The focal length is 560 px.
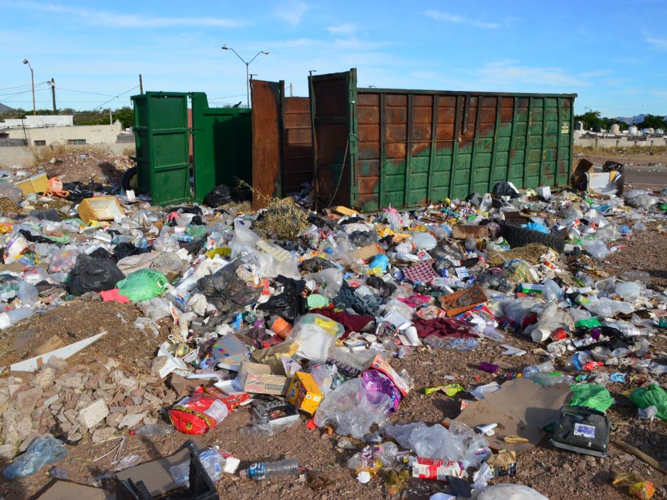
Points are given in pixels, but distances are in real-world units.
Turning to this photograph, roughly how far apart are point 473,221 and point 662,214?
12.7 feet

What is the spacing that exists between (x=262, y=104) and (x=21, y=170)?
7535mm

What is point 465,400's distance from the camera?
3659mm

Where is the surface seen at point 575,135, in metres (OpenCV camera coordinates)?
(14.58, -6.91, 33.81)

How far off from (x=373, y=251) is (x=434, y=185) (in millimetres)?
3378

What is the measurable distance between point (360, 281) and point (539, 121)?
6958 millimetres

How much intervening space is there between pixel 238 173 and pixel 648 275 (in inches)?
267

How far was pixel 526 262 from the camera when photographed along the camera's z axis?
6028mm

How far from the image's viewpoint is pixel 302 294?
5.23m

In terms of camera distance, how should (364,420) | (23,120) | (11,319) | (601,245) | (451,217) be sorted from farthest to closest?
(23,120), (451,217), (601,245), (11,319), (364,420)

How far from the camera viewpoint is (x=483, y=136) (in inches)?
390

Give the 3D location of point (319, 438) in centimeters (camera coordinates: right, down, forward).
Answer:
(-8, 112, 332)

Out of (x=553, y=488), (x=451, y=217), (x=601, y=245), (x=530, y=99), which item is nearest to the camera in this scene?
(x=553, y=488)

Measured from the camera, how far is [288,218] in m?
7.09

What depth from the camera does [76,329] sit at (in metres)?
4.11

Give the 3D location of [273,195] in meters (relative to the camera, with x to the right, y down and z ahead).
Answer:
(-1.02, -0.93, 9.44)

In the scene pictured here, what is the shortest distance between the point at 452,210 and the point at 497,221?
3.96 ft

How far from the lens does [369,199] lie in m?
8.60

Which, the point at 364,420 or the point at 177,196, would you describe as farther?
the point at 177,196

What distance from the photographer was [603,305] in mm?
5180

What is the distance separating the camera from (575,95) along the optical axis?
11485mm

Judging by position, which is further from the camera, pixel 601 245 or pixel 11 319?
pixel 601 245

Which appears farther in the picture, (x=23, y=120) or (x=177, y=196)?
(x=23, y=120)
